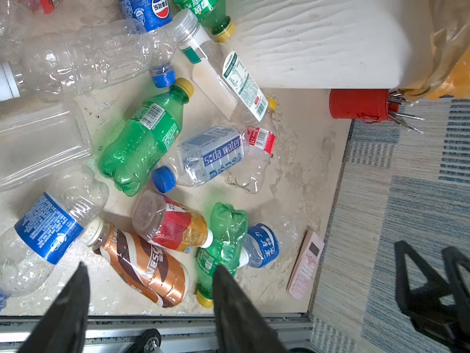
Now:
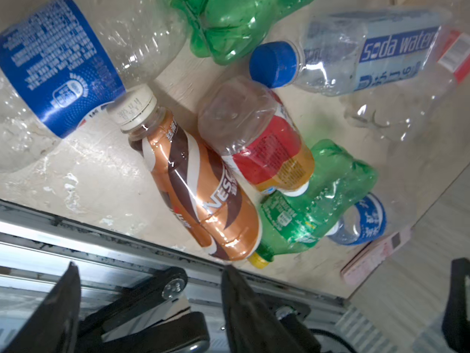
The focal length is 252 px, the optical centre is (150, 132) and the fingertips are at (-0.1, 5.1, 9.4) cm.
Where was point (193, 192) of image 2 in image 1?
[137, 268]
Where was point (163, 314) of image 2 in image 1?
out of view
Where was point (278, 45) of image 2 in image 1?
[162, 169]
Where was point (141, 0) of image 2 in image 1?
[85, 185]
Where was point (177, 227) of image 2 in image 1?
[141, 295]
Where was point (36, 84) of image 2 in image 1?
[42, 244]
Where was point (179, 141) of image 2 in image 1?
[121, 239]
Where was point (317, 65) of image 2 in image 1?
[185, 173]
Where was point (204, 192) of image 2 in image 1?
[143, 265]
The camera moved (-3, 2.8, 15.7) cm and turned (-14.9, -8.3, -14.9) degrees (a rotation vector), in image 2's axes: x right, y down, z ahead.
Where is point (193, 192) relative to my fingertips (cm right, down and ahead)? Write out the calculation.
Same point in image 1: (137, 268)
Lens distortion: small
Without the rotation = (137, 268) rotated by (14.9, 8.3, 14.9) degrees = (150, 190)
Disparity in x = 150 − 193 = -43 px
Pixels from centre = 150 − 150 = 0 px
Depth = (focal length × move right − pixels from centre × move ahead) ÷ disparity = (252 × (-3) − 0 × 15.7) ÷ (-43) = (-756 − 0) ÷ (-43) = -756 ÷ (-43) = 17.6 cm
Right of the camera ≈ 3.0 cm
Down from the camera ≈ 3.9 cm
Offset = (right, down, depth) − fingertips = (3.0, 3.9, 17.6) − (-0.1, 5.1, 9.4) = (3.1, -1.2, 8.2) cm
Between the fingers? no
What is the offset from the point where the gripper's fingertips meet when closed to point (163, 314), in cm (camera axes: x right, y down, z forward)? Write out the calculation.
Same point in image 1: out of view, so can't triangulate
Depth ≈ 26.0 cm
Right of the camera ≈ 1.4 cm
Down from the camera ≈ 17.5 cm
Offset = (right, down, depth) − fingertips = (1.4, 17.5, 26.0) − (-0.1, 5.1, 9.4) = (1.5, 12.4, 16.6) cm
Between the fingers? no
